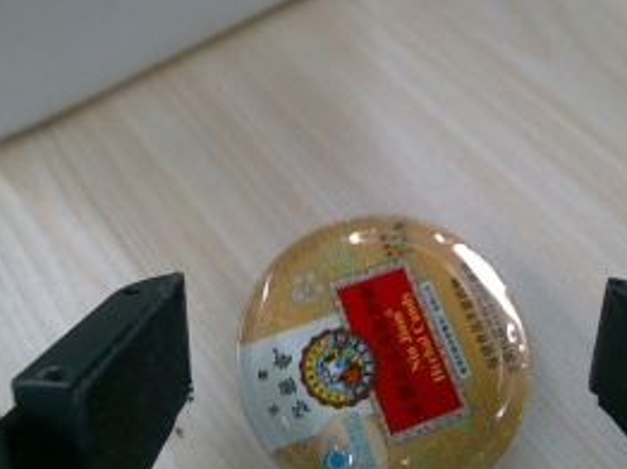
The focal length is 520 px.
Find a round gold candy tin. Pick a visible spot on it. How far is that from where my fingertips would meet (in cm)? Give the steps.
Where the fingertips would meet: at (379, 303), depth ≈ 11.2 cm
Round gold candy tin: at (384, 352), depth ≈ 12.1 cm
Forward = object depth − fingertip depth = 12.1 − 11.2 = 0.9 cm
Right of the fingertips ≈ 0.2 cm
Down from the fingertips ≈ 1.2 cm
Total distance = √(forward² + right² + down²) = √(0.9² + 0.2² + 1.2²) = 1.5 cm
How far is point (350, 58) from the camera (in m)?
0.18
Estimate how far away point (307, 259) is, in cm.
12.8
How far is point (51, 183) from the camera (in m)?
0.16
